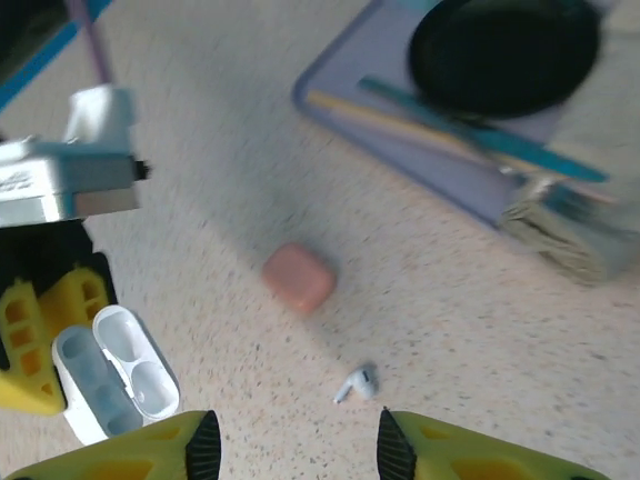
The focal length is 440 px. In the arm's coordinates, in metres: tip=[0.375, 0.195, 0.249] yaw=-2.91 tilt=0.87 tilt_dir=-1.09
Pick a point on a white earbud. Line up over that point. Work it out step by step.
White earbud: pixel (362, 380)
Going straight down, the gripper lands at: (393, 440)
Error right in the picture: about -0.017 m
Error up in the picture: about 0.040 m
Picture right, in the arm's axes = (cos(yaw), sin(yaw)) = (cos(-2.91), sin(-2.91)) = (-0.973, -0.230)
Picture up, in the arm's axes = (-sin(yaw), cos(yaw)) = (0.230, -0.973)
Move = error right * picture right + error up * picture up = -0.017 * (-0.973, -0.230) + 0.040 * (0.230, -0.973) = (0.026, -0.035) m
Goal = tip + move = (0.375, 0.195) + (0.026, -0.035) = (0.401, 0.160) m
Distance to move = sqrt(0.026^2 + (-0.035)^2) = 0.044 m
Lined up to begin with (within 0.02 m)? 0.044 >= 0.02, so no
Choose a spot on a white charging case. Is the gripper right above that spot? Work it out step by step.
White charging case: pixel (118, 382)
Going straight down, the gripper lands at: (393, 440)
Error right in the picture: about -0.110 m
Error up in the picture: about 0.024 m
Picture right, in the arm's axes = (cos(yaw), sin(yaw)) = (cos(-2.91), sin(-2.91)) = (-0.973, -0.230)
Picture up, in the arm's axes = (-sin(yaw), cos(yaw)) = (0.230, -0.973)
Move = error right * picture right + error up * picture up = -0.110 * (-0.973, -0.230) + 0.024 * (0.230, -0.973) = (0.113, 0.002) m
Goal = tip + move = (0.375, 0.195) + (0.113, 0.002) = (0.488, 0.197) m
Distance to move = sqrt(0.113^2 + 0.002^2) = 0.113 m
Lined up (within 0.02 m)? 0.113 >= 0.02, so no
